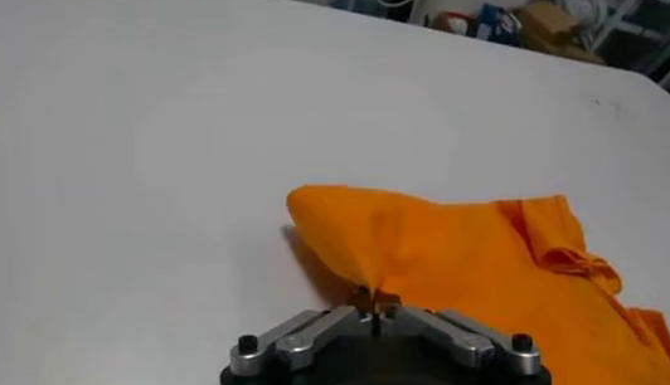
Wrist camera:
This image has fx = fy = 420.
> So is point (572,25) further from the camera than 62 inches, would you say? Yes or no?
Yes
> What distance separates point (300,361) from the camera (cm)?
Around 16.0 centimeters
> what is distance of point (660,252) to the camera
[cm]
Around 39.8 centimeters
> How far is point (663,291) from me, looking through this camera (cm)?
Around 35.6 centimeters
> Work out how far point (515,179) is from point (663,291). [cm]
Around 16.2 centimeters
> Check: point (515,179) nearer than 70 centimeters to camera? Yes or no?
Yes
